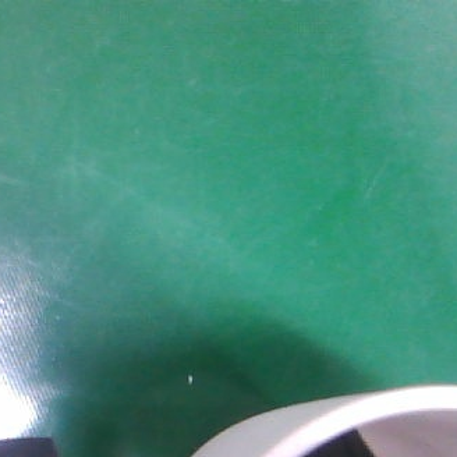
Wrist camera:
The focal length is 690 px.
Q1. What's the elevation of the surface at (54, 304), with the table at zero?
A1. 0.0 cm

